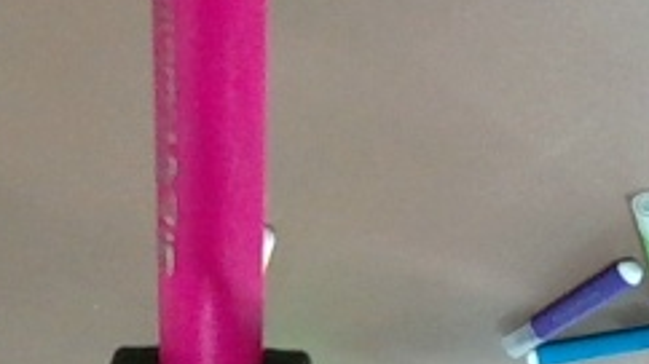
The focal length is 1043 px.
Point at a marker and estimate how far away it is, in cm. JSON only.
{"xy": [210, 78], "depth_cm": 13.2}
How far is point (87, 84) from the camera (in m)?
0.375
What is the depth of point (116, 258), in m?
0.503
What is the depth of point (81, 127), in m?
0.399
